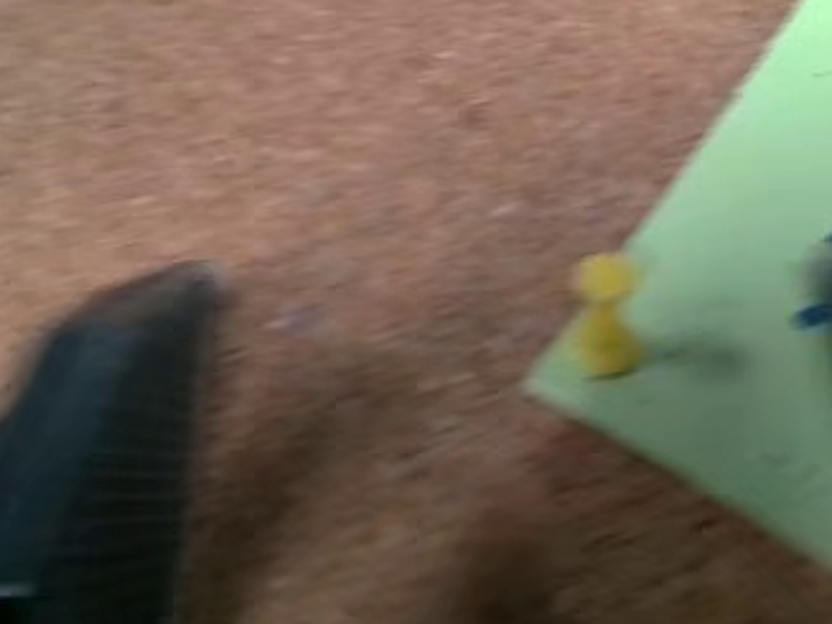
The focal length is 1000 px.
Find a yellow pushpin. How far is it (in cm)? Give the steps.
Position in the image: (606, 345)
Edges: (600, 255), (609, 374)
Apparent span = √((609 − 600)² + (374 − 255)²) = 119 px
True span ≈ 1.3 cm
Distance = focal length × true span / apparent span = 1000 × 1.3 / 119 = 10.9 cm
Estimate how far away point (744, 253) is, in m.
0.121
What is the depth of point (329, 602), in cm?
9.9
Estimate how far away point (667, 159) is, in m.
0.132
